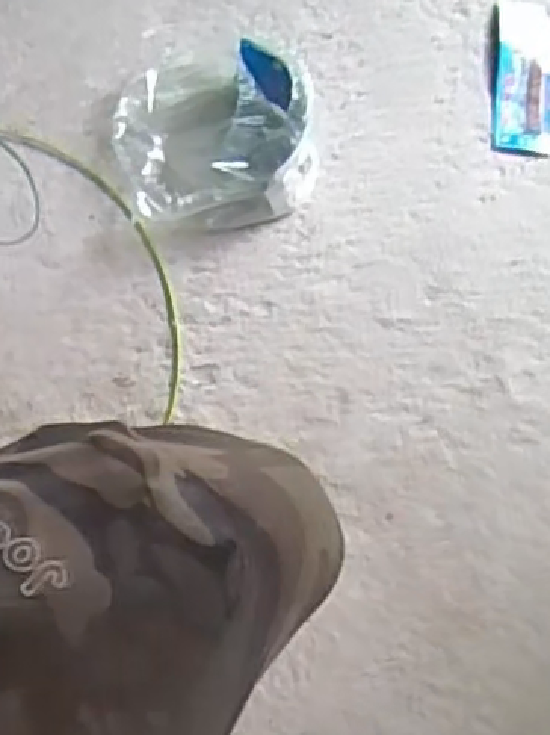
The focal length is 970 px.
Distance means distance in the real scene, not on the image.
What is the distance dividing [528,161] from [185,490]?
62.7 centimetres

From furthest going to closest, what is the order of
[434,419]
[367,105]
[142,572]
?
[367,105] > [434,419] > [142,572]

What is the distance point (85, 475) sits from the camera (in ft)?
1.699

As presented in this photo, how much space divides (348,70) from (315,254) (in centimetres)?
21.6

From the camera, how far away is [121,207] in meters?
0.935

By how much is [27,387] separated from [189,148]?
0.286 metres

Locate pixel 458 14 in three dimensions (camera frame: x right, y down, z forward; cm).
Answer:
(19.1, -37.5, 106.5)

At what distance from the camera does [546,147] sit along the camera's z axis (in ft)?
3.333

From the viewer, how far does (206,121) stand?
958mm

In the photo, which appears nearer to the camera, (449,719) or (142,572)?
(142,572)

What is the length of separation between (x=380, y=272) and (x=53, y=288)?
0.308 metres

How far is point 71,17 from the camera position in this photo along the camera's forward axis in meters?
1.010

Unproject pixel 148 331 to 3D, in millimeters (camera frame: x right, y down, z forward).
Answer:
(-117, -33, 886)

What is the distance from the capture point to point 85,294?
893 mm

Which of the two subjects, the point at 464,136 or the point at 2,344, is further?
the point at 464,136

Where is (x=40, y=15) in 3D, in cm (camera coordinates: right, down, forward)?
(-24.9, -37.1, 100.6)

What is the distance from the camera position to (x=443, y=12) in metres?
1.065

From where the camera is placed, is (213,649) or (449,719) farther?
(449,719)

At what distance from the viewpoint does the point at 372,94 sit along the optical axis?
1.011 m

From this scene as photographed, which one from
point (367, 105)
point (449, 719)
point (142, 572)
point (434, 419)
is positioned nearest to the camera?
point (142, 572)

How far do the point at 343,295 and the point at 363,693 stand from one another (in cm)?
35.5

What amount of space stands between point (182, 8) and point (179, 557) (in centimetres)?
68.0

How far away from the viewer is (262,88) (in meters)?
0.958
